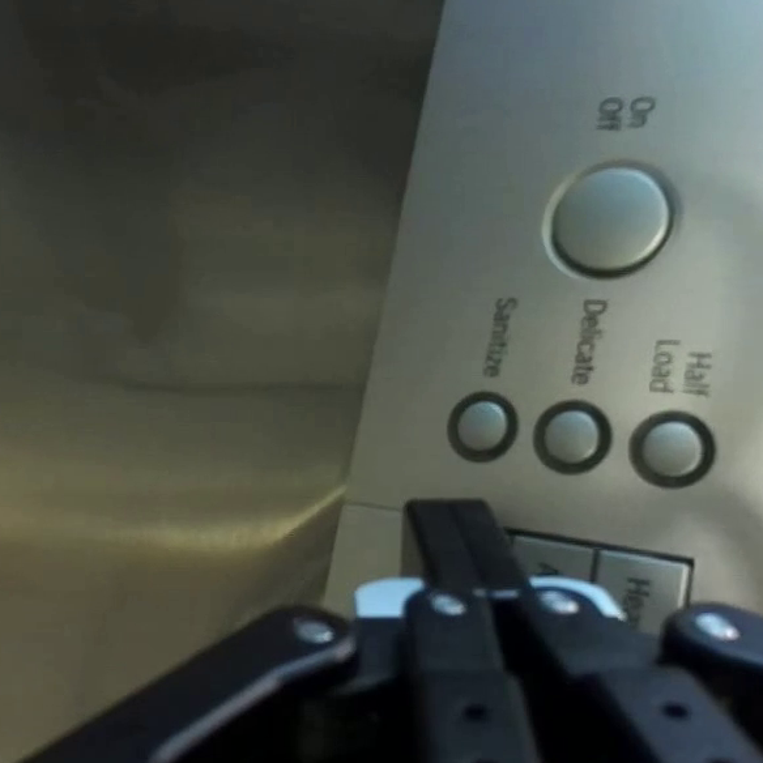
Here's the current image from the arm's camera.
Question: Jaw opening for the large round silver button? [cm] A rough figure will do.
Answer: 2

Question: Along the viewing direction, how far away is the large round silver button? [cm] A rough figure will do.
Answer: 18

